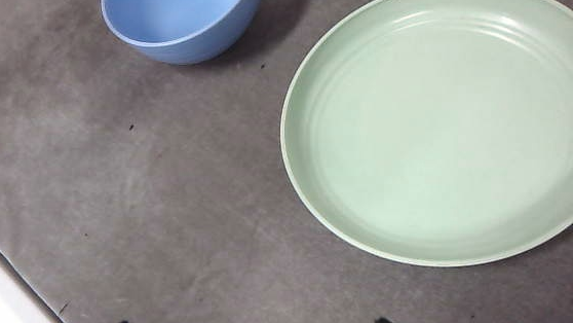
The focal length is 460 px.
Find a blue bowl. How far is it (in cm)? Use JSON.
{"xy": [177, 20], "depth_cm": 41.5}
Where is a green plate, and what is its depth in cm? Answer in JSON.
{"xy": [427, 116], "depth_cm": 31.7}
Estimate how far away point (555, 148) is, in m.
0.285
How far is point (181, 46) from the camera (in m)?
0.345
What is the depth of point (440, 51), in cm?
32.9
